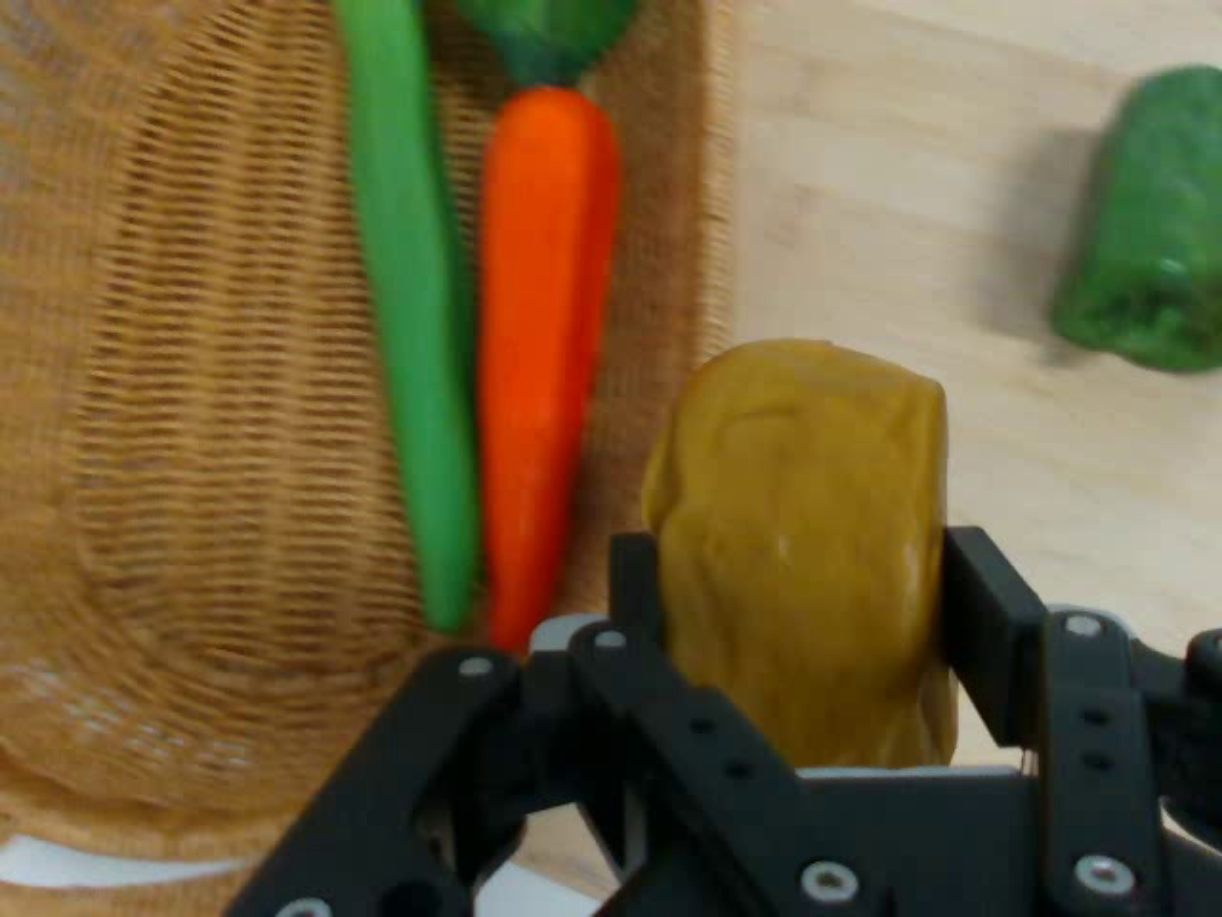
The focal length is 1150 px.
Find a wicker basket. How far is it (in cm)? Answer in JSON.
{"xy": [210, 619], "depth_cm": 35.5}
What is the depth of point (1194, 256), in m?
0.32
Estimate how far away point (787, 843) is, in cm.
9.7
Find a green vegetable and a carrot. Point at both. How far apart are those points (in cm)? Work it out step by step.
Green vegetable: at (417, 268), depth ≈ 35.1 cm
Carrot: at (554, 180), depth ≈ 34.7 cm
Offset across the image ≈ 4.9 cm
Depth offset = 35.1 − 34.7 = 0.4 cm
Total distance = √(offset across the image² + depth offset²) = √(4.9² + 0.4²) = 4.9 cm
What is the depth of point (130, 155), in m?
0.40
